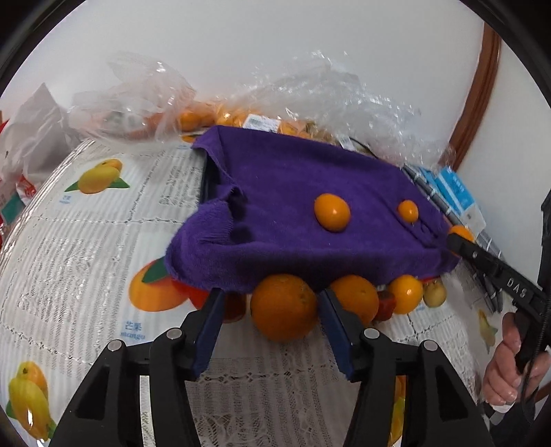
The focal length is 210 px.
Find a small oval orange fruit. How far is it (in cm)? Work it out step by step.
Pixel: (331, 211)
Endpoints: (315, 200), (347, 224)
Apparent size = √((347 − 315)² + (224 − 200)²) = 40 px
True size ≈ 3.8 cm
Depth = focal length × true size / apparent size = 210 × 3.8 / 40 = 19.9 cm
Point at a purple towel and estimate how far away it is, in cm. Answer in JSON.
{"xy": [259, 227], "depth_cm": 17.5}
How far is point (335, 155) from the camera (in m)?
0.300
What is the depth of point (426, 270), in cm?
18.3
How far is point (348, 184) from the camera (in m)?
0.287
